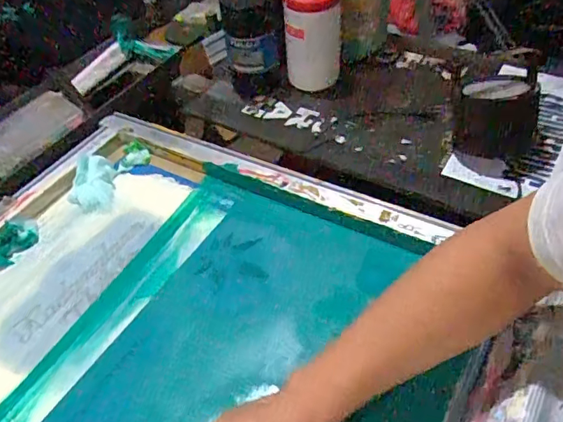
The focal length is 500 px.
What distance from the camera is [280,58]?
88.7cm

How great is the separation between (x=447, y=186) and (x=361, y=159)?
0.440 ft

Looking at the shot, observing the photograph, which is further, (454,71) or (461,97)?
(454,71)

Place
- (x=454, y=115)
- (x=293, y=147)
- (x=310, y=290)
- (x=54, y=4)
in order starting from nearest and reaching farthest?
1. (x=310, y=290)
2. (x=454, y=115)
3. (x=293, y=147)
4. (x=54, y=4)

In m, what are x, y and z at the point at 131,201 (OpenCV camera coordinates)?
(-0.226, -0.014, 0.743)

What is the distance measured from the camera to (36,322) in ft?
1.997

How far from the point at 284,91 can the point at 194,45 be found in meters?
0.227

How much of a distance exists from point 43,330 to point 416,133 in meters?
0.598

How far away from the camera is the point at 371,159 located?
76.9 centimetres

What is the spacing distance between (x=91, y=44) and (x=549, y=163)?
876 mm

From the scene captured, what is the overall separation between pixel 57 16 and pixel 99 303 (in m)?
0.656

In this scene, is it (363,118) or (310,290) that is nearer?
(310,290)

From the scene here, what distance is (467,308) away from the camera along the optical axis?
43.7 cm

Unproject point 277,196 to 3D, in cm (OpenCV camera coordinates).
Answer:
(-0.6, -2.0, 68.1)

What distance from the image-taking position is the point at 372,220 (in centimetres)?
62.3

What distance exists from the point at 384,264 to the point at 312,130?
1.063 ft

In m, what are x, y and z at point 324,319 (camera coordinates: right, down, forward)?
(0.049, 0.124, 0.566)

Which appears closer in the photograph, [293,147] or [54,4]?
[293,147]

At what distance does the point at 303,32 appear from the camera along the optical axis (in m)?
0.829

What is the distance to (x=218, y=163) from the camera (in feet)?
2.475

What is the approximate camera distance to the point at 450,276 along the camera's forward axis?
44.5 centimetres

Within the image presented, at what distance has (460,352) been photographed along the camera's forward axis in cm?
42.7

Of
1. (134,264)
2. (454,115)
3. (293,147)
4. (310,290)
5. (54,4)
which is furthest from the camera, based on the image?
(54,4)
